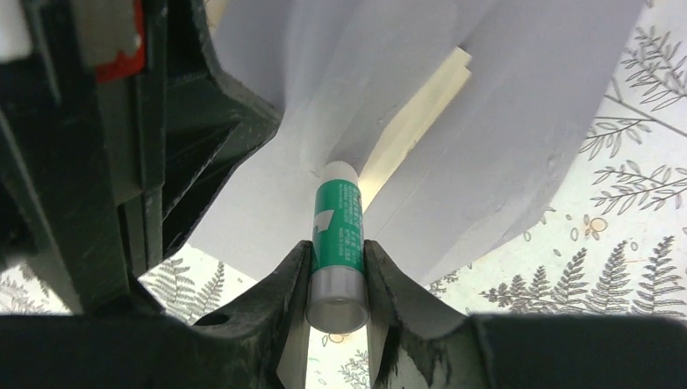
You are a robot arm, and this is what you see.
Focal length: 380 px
Would you say pixel (233, 138) is behind pixel (602, 150), depth-wise, from the camera's view?
nope
Which object lies further away from the lens, pixel (203, 201) or pixel (308, 129)?
pixel (308, 129)
I want to know how far pixel (308, 129) is from pixel (203, 201). Roughly is fine.
6cm
Let me know the depth of pixel (670, 125). Roughly is fine.
16cm
What depth does the camera see pixel (475, 183) at? Roughly is fine.
18cm
Give me the range from the camera to pixel (461, 72). Roughly is fine.
16cm
